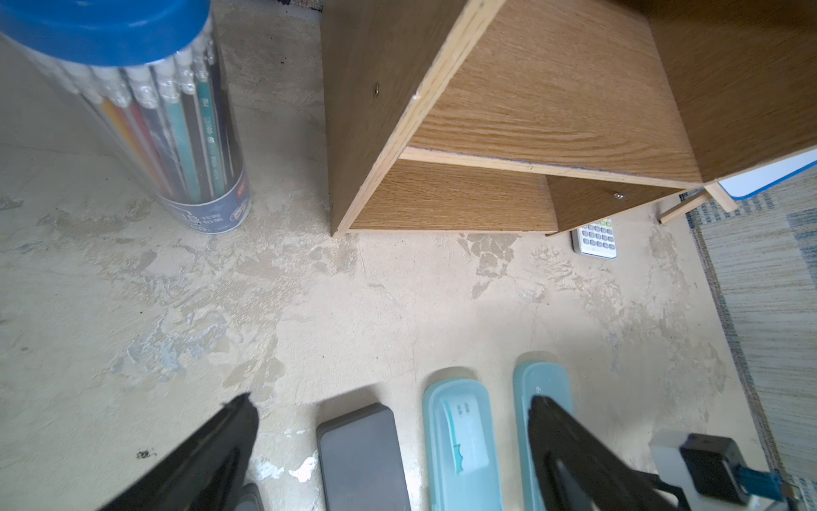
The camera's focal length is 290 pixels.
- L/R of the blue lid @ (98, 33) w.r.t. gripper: left
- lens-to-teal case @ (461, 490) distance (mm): 272
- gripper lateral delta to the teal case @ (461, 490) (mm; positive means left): -62
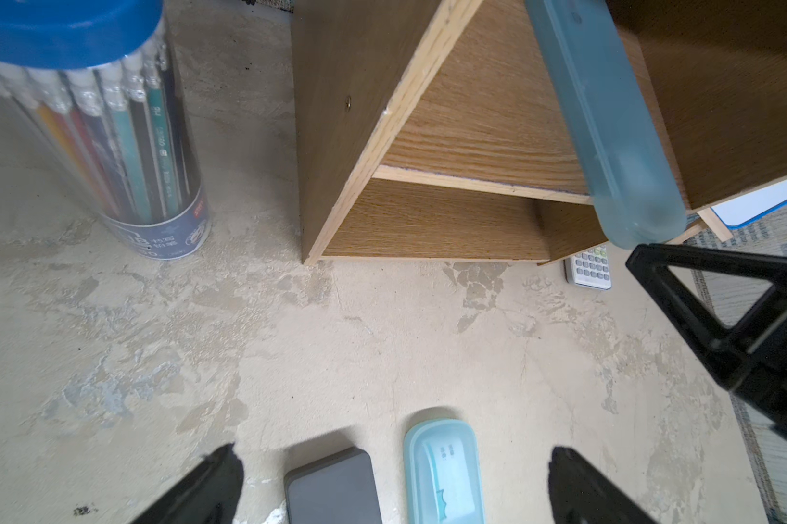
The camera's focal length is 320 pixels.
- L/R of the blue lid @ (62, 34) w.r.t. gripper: left
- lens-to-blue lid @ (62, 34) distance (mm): 93
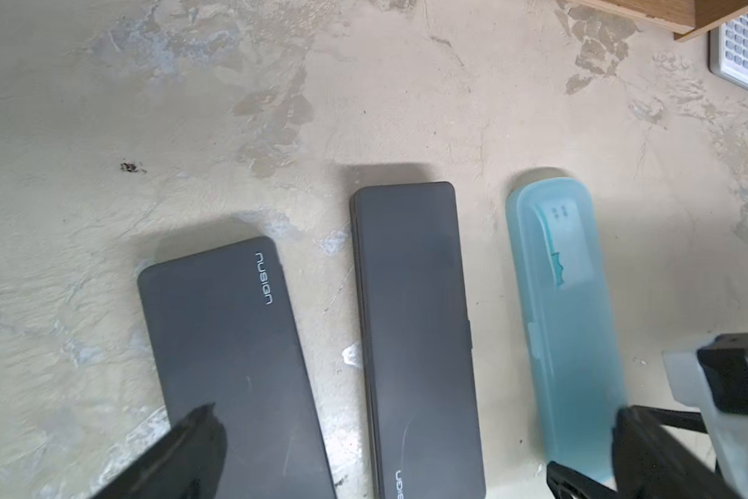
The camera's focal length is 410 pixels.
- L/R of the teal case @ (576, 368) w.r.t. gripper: right
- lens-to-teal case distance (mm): 304
